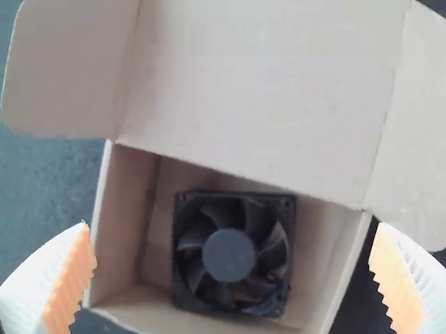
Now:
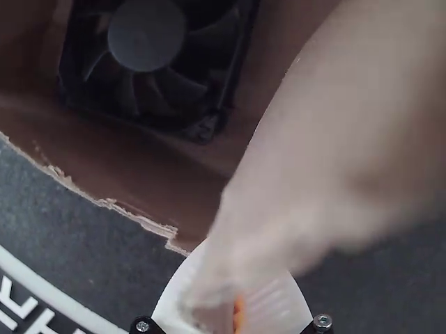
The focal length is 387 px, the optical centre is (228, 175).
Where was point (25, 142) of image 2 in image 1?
out of view
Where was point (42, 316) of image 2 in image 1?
out of view
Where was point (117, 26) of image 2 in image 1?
[209, 255]
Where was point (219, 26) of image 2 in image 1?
[275, 245]
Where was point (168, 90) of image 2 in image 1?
[250, 288]
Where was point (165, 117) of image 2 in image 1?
[250, 303]
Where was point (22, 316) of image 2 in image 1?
out of view
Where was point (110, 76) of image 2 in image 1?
[210, 286]
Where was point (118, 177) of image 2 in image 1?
out of view
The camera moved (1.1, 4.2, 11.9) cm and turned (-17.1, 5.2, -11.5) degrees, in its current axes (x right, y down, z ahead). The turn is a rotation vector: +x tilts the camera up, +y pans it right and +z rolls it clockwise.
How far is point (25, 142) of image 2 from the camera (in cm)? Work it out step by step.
In image 1: out of view, so can't triangulate
Depth by eye: about 14.3 cm
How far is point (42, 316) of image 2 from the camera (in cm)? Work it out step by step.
In image 1: out of view, so can't triangulate
Depth by eye: about 26.2 cm
